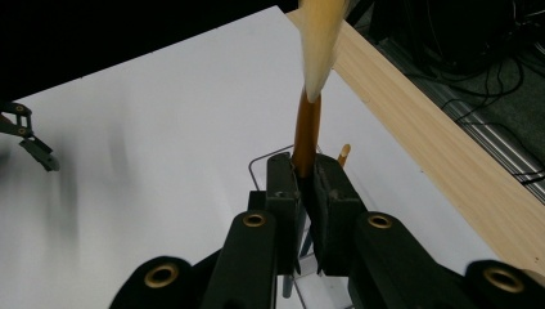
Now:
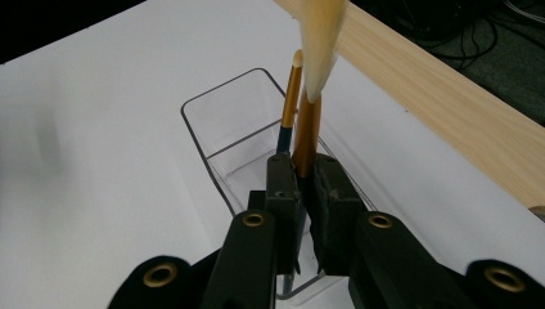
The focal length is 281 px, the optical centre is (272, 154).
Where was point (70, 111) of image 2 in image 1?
[136, 129]
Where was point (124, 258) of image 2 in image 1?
hidden
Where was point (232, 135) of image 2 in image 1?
hidden
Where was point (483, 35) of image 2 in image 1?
[509, 75]
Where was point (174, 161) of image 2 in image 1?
[224, 189]
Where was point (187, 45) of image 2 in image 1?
[239, 82]
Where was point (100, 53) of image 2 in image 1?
[163, 78]
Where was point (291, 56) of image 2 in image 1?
[329, 106]
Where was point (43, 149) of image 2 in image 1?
[113, 161]
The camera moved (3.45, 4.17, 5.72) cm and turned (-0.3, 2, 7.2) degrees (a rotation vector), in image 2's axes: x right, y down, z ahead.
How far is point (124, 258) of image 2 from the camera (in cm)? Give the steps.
Match in image 1: hidden, so can't triangulate
Depth ≈ 23.9 cm
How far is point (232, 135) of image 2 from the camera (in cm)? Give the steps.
Match in image 1: hidden, so can't triangulate
Depth ≈ 20.6 cm
